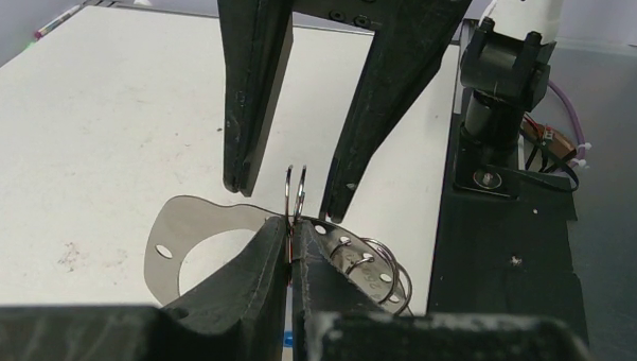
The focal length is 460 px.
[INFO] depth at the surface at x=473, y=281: 43 cm
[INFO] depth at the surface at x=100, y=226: 48 cm
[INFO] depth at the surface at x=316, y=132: 59 cm
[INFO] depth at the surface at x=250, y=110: 14 cm
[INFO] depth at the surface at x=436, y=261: 45 cm
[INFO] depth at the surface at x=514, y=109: 51 cm
